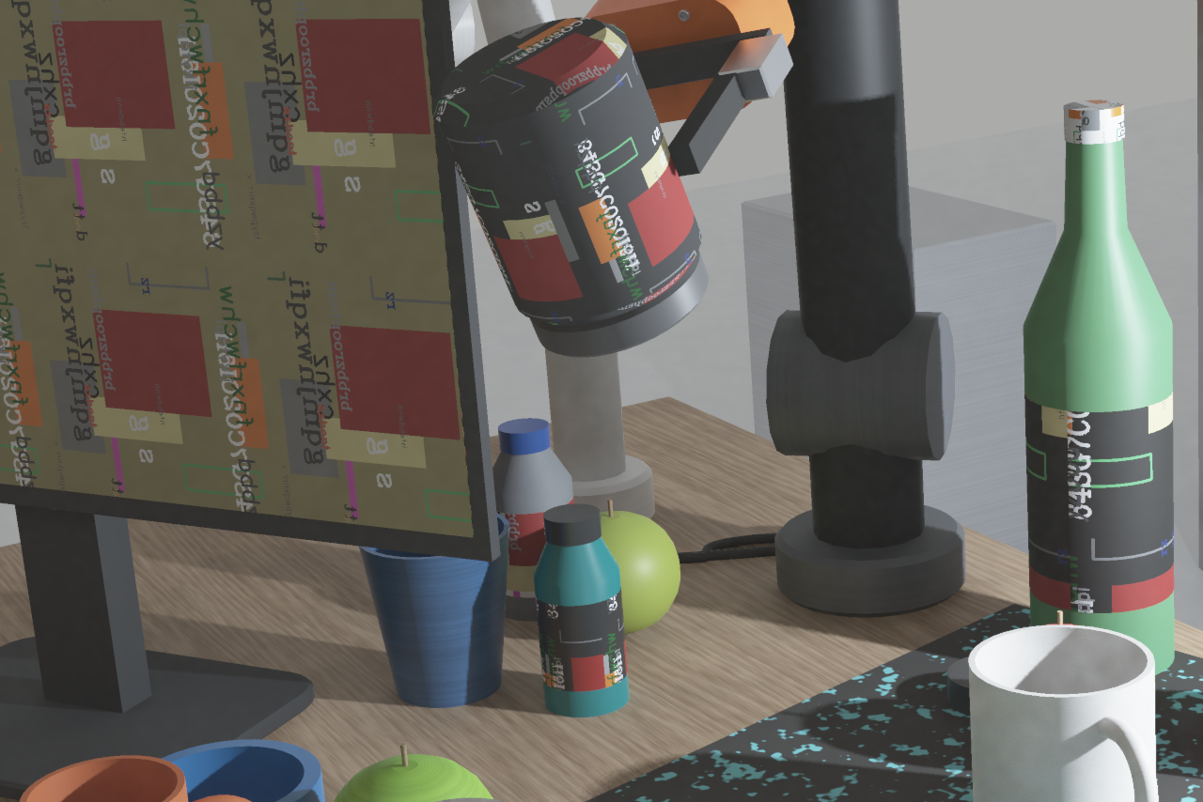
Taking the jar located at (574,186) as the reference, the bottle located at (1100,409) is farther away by 1.1 feet.
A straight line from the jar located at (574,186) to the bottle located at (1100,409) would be 1.4 feet long.
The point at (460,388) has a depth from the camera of 3.6 feet.
